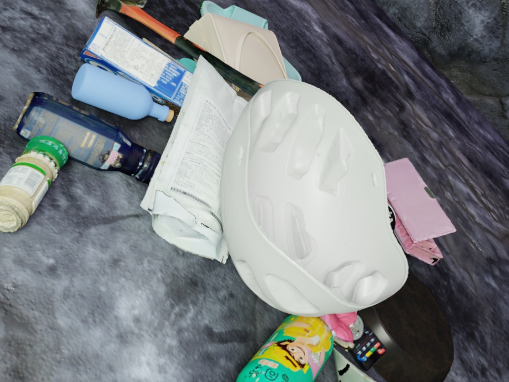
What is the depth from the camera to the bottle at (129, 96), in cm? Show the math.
Edges: (74, 78), (173, 117)
Real span across the line of sight: about 14.1 cm
Span in pixels = sqrt((173 - 74)^2 + (117 - 78)^2) = 106 px
Focal length: about 510 px
Depth = focal length * real span / span in pixels = 510 * 14.1 / 106 = 67.8 cm
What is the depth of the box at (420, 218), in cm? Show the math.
Edges: (384, 167), (442, 258)
Real span across the line of sight: about 21.2 cm
Span in pixels = sqrt((442 - 384)^2 + (258 - 167)^2) = 108 px
Depth = focal length * real span / span in pixels = 510 * 21.2 / 108 = 100.1 cm
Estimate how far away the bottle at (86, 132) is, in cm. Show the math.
Edges: (22, 109), (154, 171)
Real span across the line of sight: about 16.6 cm
Span in pixels = sqrt((154 - 22)^2 + (171 - 109)^2) = 146 px
Depth = focal length * real span / span in pixels = 510 * 16.6 / 146 = 58.0 cm
